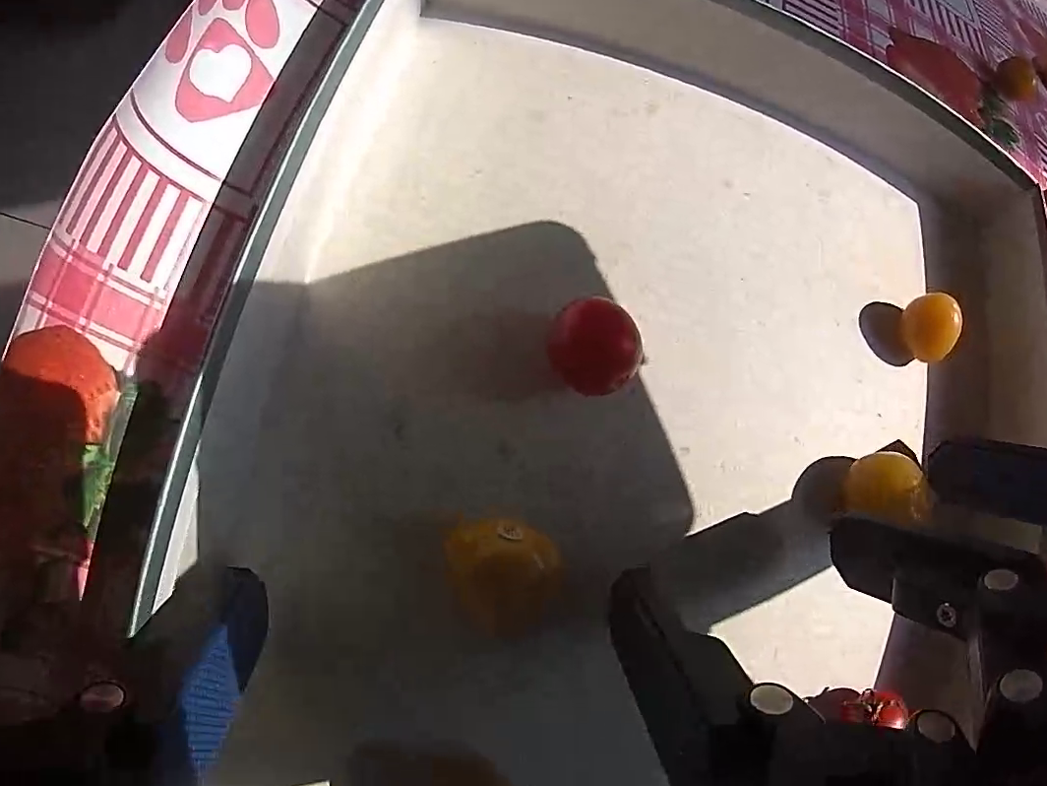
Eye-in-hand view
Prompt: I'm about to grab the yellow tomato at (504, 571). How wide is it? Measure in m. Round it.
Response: 0.02 m

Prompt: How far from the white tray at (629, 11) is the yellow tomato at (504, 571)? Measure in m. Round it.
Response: 0.15 m

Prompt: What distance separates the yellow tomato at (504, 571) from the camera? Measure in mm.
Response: 111 mm

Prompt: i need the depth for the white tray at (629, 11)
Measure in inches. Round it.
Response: 5 in

